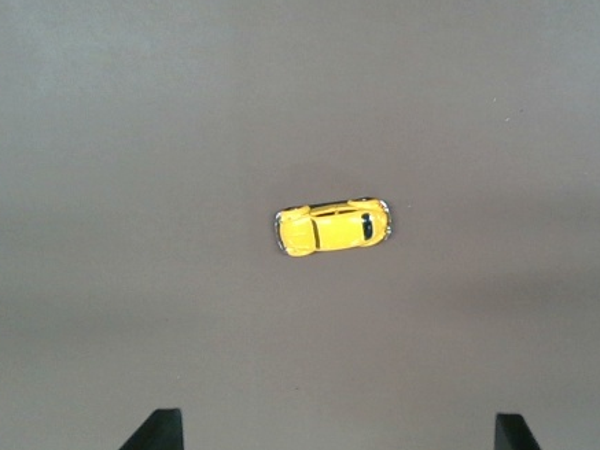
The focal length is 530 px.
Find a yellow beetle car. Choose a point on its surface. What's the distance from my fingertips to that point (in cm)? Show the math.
Where the fingertips would meet: at (343, 424), depth ≈ 16.4 cm
Yellow beetle car: at (354, 222), depth ≈ 50.3 cm
Ahead = object depth - fingertip depth = 50.3 - 16.4 = 33.9 cm
Right of the fingertips ≈ -1.1 cm
Down from the fingertips ≈ -6.8 cm
Distance = √(ahead² + right² + down²) = √(33.9² + (-1.1)² + (-6.8)²) = 34.6 cm
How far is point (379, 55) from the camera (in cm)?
50.0
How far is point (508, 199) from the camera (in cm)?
53.7
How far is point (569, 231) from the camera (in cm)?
54.6
